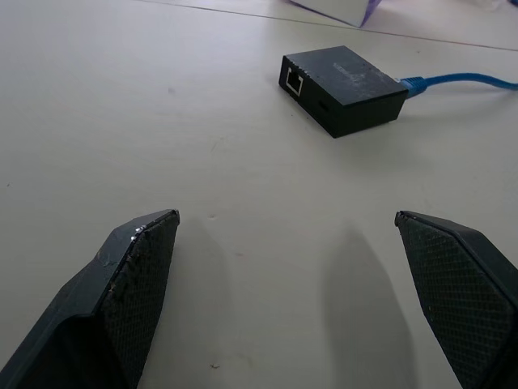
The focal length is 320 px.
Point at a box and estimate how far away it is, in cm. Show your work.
Pixel: (344, 87)
Endpoints: (283, 56), (387, 121)
Apparent size = √((387 − 283)² + (121 − 56)²) = 123 px
Actual size ≈ 6.9 cm
Depth = focal length × actual size ÷ apparent size = 320 × 6.9 ÷ 123 = 18.0 cm
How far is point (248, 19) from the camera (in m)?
0.246
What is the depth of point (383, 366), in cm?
9.3
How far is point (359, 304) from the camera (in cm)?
10.5
